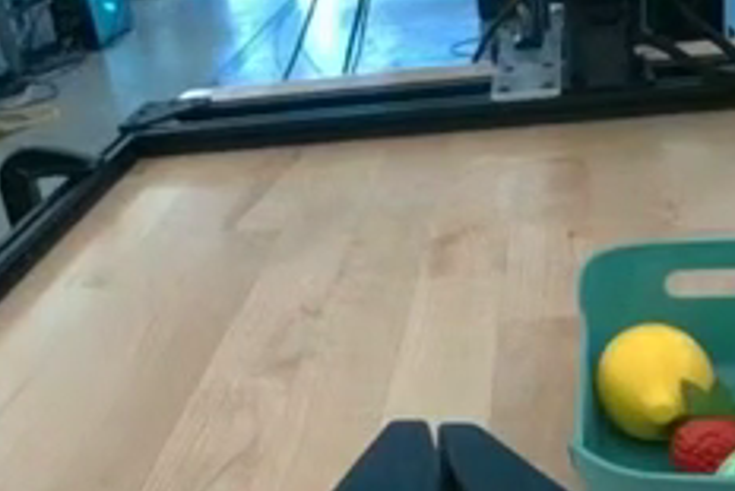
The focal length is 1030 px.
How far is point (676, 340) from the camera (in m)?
0.375
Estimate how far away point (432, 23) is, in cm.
332.5
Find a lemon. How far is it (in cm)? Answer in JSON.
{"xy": [651, 362], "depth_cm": 37.0}
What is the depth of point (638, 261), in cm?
40.8
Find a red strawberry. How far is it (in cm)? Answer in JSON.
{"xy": [708, 435], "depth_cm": 34.4}
